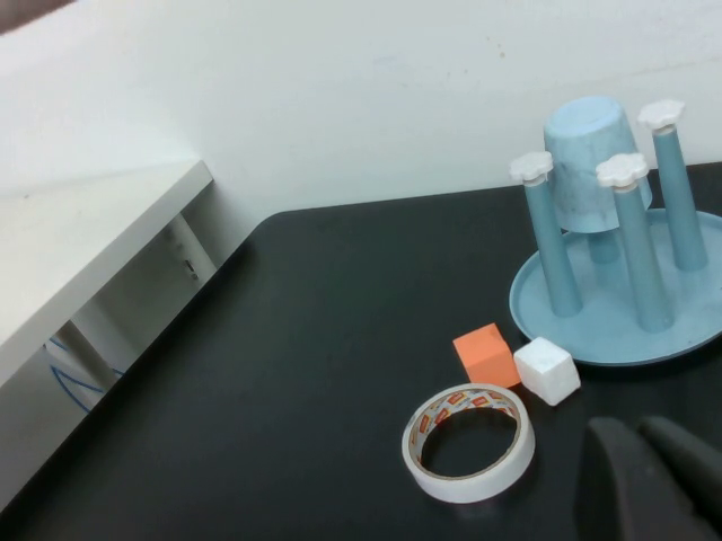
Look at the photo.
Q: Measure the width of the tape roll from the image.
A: 83 millimeters
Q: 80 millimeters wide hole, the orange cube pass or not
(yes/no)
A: Yes
